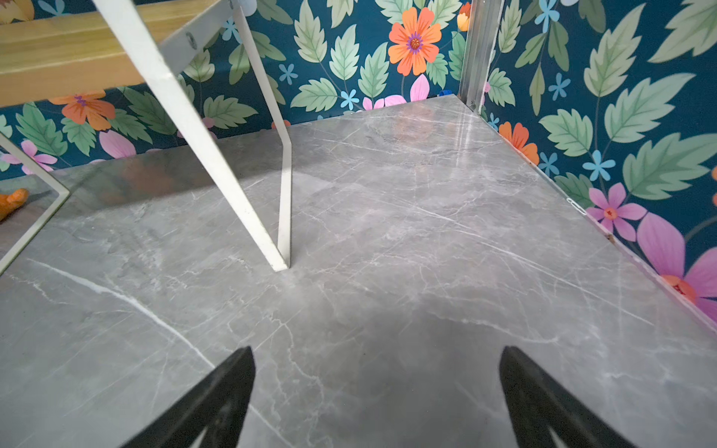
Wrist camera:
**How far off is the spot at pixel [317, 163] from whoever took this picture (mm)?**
around 328 mm

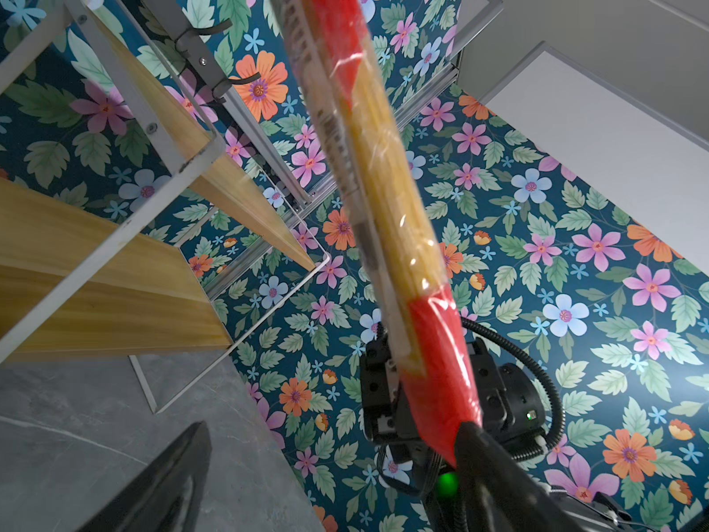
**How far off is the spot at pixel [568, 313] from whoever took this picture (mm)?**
around 686 mm

